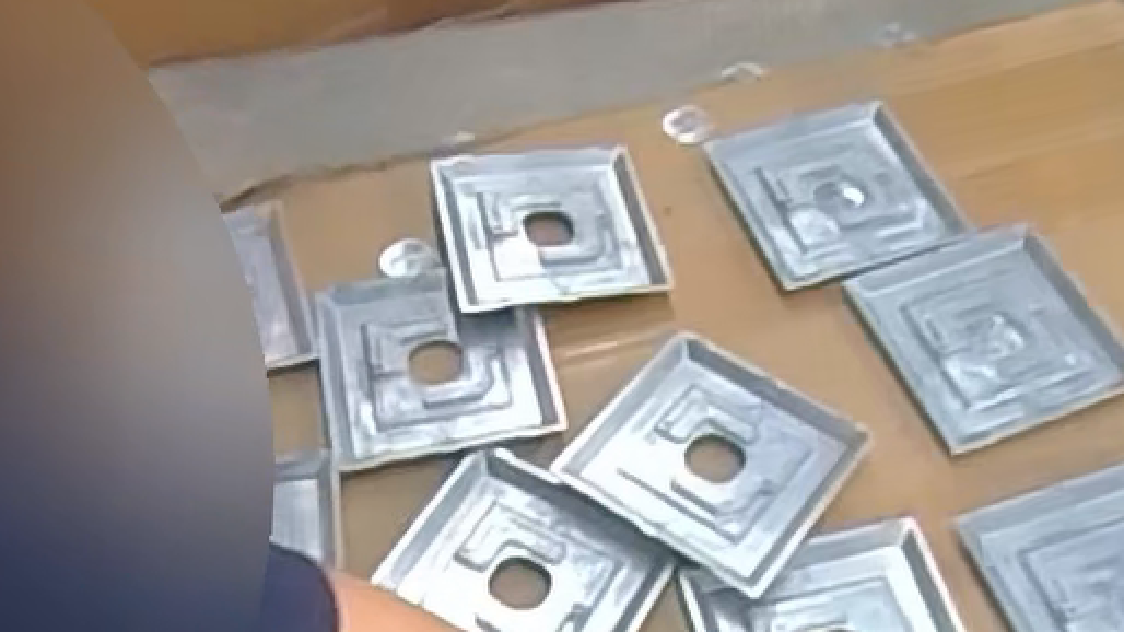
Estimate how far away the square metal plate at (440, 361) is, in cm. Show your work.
Edge pixels: (319, 383), (548, 343)
Actual size ≈ 9.6 cm
Apparent size = √((548 - 319)² + (383 - 343)²) = 232 px
Focal length ≈ 1410 px
Distance from the camera = focal length · actual size / apparent size = 1410 · 9.6 / 232 = 58.3 cm
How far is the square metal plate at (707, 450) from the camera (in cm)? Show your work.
Edge pixels: (616, 393), (817, 524)
Actual size ≈ 9.2 cm
Apparent size = √((817 - 616)² + (524 - 393)²) = 240 px
Distance from the camera = focal length · actual size / apparent size = 1410 · 9.2 / 240 = 54.0 cm
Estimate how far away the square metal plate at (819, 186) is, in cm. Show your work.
Edge pixels: (740, 223), (922, 161)
Actual size ≈ 8.7 cm
Apparent size = √((922 - 740)² + (223 - 161)²) = 192 px
Distance from the camera = focal length · actual size / apparent size = 1410 · 8.7 / 192 = 63.9 cm
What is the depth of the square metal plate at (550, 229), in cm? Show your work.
Edge pixels: (437, 229), (656, 230)
Actual size ≈ 9.7 cm
Apparent size = √((656 - 437)² + (230 - 229)²) = 219 px
Distance from the camera = focal length · actual size / apparent size = 1410 · 9.7 / 219 = 62.5 cm
